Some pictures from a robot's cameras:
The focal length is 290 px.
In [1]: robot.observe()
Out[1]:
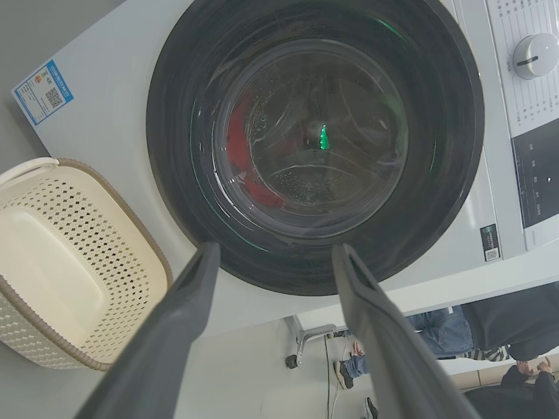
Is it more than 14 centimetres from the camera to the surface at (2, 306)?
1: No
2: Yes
2
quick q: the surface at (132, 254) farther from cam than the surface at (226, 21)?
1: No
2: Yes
2
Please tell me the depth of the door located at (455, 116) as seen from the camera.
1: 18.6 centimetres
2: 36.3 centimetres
2
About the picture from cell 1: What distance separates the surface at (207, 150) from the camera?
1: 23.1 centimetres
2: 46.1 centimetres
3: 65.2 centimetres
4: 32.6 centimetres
2
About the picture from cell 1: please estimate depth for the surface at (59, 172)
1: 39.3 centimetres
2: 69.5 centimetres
1
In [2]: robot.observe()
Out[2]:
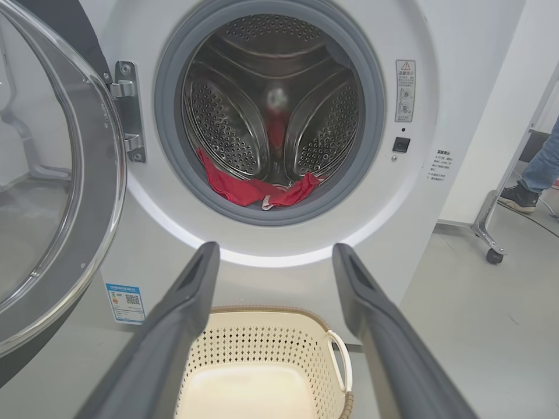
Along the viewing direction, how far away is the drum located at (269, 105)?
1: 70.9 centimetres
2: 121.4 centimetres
1
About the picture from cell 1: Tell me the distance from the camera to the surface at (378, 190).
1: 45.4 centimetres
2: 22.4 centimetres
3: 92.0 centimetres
1
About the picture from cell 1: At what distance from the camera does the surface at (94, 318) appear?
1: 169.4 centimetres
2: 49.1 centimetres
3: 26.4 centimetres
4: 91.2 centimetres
2
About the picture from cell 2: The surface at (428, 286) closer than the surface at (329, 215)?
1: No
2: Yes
1
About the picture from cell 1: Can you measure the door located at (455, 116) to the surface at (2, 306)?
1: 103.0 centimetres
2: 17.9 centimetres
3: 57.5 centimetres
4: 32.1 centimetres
3
